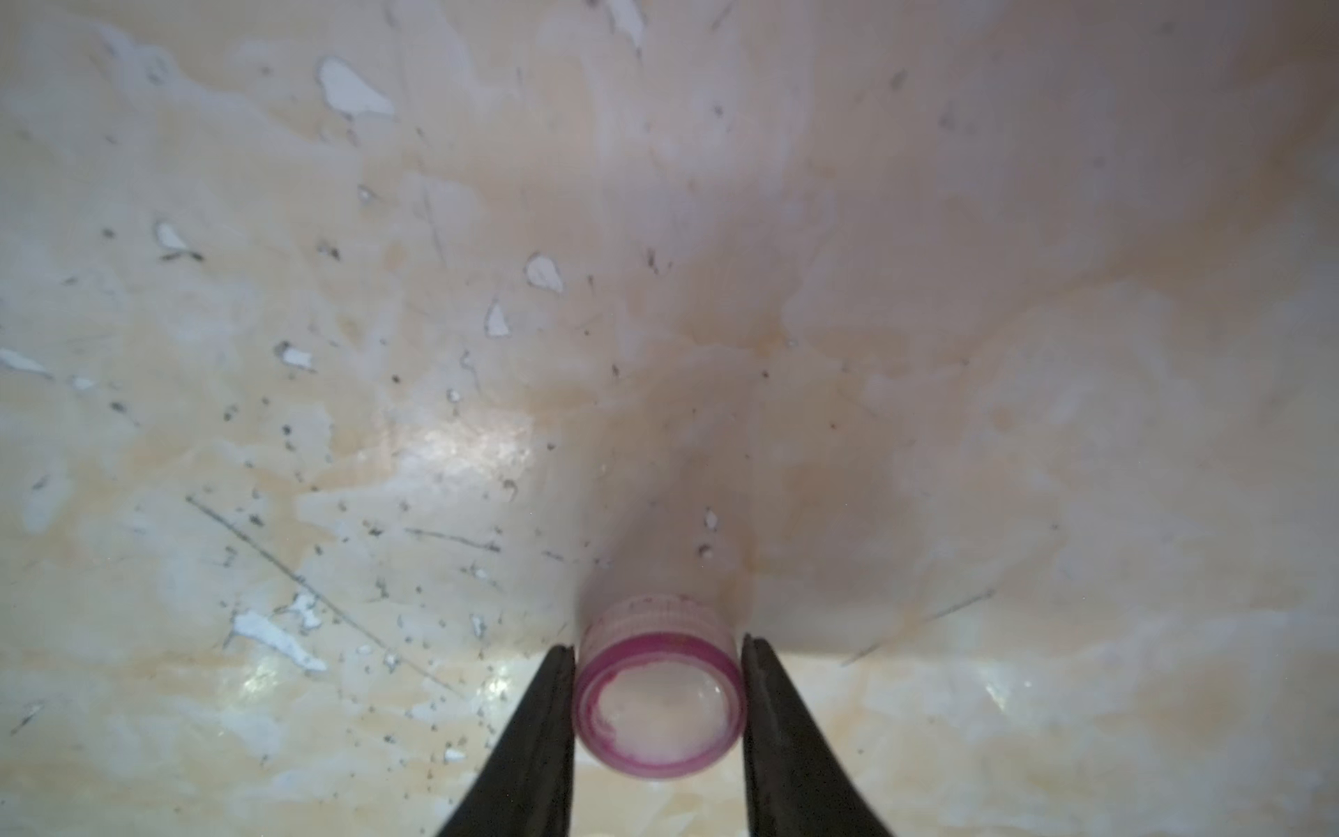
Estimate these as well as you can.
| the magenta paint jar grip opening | 30 millimetres |
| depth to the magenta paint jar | 87 millimetres |
